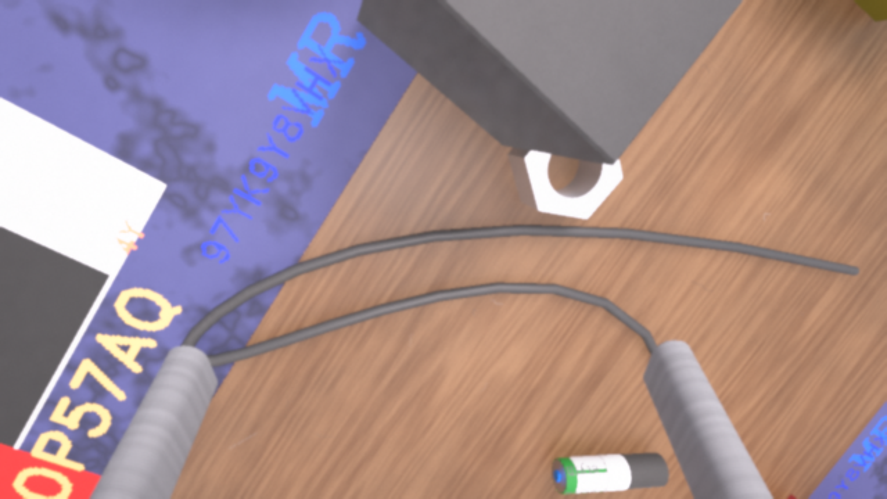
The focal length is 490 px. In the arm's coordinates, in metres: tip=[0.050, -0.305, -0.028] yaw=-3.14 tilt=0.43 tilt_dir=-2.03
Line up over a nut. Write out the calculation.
Nut: pixel (575, 193)
Spot straight below the gripper: (398, 282)
Gap right in the image ≈ 0.063 m
Gap up in the image ≈ 0.032 m
Image right, in the arm's axes = (cos(yaw), sin(yaw)) = (cos(-3.14), sin(-3.14)) = (-1.000, -0.002)
Image up, in the arm's axes = (-sin(yaw), cos(yaw)) = (0.002, -1.000)
Move = gap right * image right + gap up * image up = 0.063 * (-1.000, -0.002) + 0.032 * (0.002, -1.000) = (-0.063, -0.032) m
Goal = tip + move = (0.050, -0.305) + (-0.063, -0.032) = (-0.013, -0.337) m
Distance to move = sqrt((-0.063)^2 + (-0.032)^2) = 0.071 m
Lined up to begin with (within 0.02 m)? 0.071 >= 0.02, so no
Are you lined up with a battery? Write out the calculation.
Battery: pixel (609, 473)
Spot straight below the gripper: (398, 282)
Gap right in the image ≈ 0.087 m
Gap up in the image ≈ -0.089 m
Image right, in the arm's axes = (cos(yaw), sin(yaw)) = (cos(-3.14), sin(-3.14)) = (-1.000, -0.002)
Image up, in the arm's axes = (-sin(yaw), cos(yaw)) = (0.002, -1.000)
Move = gap right * image right + gap up * image up = 0.087 * (-1.000, -0.002) + (-0.089) * (0.002, -1.000) = (-0.087, 0.089) m
Goal = tip + move = (0.050, -0.305) + (-0.087, 0.089) = (-0.037, -0.216) m
Distance to move = sqrt((-0.087)^2 + 0.089^2) = 0.124 m
Lined up (within 0.02 m)? 0.124 >= 0.02, so no
